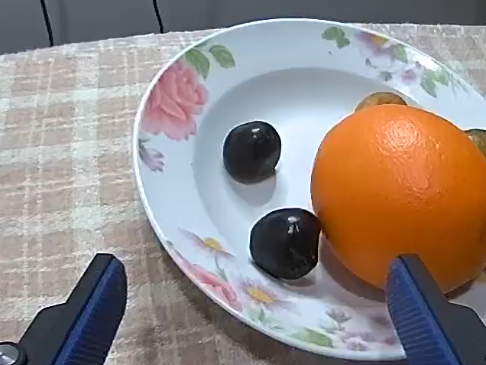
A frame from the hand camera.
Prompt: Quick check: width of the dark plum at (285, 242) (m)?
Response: 0.024 metres

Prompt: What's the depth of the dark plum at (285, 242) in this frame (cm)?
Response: 15.9 centimetres

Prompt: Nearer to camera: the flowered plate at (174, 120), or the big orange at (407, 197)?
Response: The big orange

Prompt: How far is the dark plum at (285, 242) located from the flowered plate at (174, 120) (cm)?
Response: 7.2 centimetres

